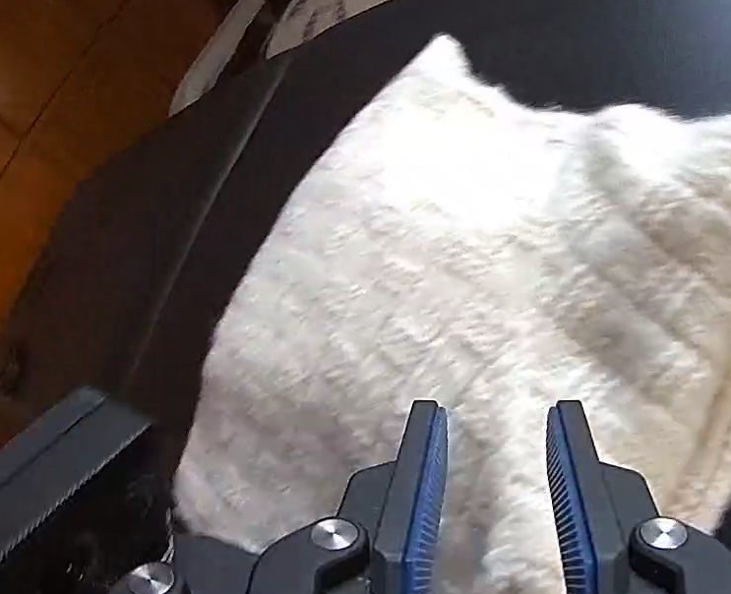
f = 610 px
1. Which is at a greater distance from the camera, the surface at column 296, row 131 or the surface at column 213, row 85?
the surface at column 213, row 85
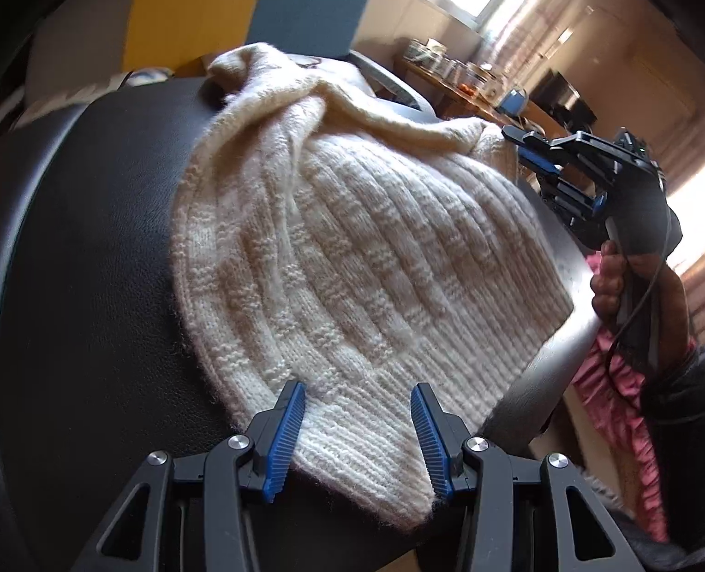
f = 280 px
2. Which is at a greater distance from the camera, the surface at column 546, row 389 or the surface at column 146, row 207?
the surface at column 546, row 389
